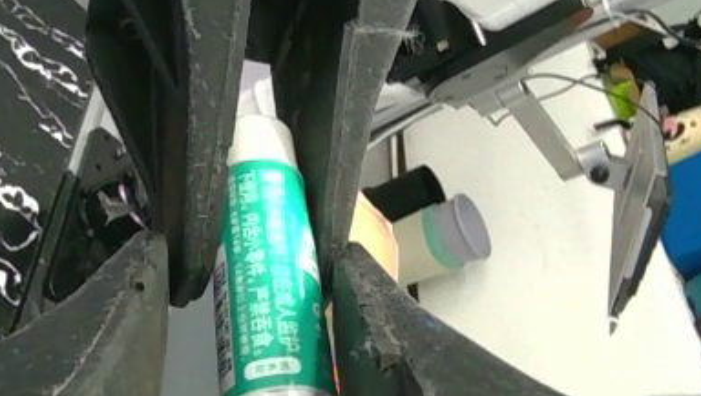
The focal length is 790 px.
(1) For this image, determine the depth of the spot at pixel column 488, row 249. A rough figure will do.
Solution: approx. 296cm
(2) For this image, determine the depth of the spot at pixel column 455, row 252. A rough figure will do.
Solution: approx. 286cm
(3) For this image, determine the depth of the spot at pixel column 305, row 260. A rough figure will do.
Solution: approx. 14cm
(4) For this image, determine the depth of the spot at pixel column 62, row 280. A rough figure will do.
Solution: approx. 65cm
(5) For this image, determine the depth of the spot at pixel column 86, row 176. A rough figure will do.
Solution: approx. 72cm
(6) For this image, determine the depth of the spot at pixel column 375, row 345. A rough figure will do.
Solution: approx. 9cm
